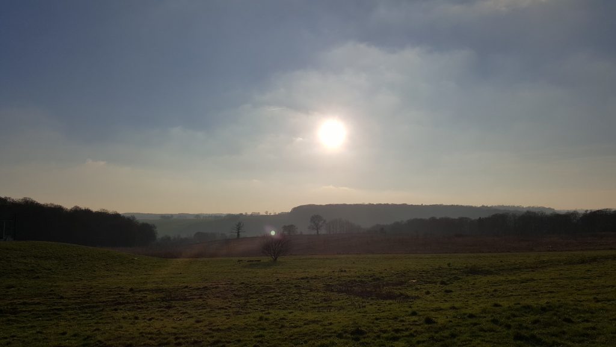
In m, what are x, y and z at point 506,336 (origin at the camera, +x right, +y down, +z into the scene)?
(8.31, 6.82, 14.02)

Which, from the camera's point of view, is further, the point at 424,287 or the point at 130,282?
the point at 130,282

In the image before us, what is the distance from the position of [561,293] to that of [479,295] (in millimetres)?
4743

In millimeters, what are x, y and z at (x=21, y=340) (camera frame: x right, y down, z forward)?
(-14532, 8463, 16953)

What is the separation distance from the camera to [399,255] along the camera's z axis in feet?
204

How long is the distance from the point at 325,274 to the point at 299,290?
31.5ft

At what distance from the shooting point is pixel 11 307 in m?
23.1

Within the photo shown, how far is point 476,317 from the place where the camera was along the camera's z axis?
16844 mm

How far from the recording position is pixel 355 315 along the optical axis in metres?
19.6

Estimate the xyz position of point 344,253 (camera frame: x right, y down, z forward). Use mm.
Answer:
(8263, 17936, 74688)

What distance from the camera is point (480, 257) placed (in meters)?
51.1

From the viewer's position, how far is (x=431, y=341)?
14.2 meters

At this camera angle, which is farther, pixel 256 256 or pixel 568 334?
pixel 256 256

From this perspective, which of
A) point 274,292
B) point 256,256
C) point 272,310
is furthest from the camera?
point 256,256

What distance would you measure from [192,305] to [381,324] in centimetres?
1430

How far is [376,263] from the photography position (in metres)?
49.0

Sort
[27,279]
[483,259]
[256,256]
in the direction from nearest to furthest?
[27,279], [483,259], [256,256]

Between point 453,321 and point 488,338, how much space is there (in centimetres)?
250

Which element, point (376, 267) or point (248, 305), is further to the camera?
point (376, 267)

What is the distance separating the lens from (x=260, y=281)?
1345 inches

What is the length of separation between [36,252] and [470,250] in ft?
244

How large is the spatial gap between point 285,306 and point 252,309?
7.30ft

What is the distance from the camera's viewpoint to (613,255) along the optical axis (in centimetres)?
4219
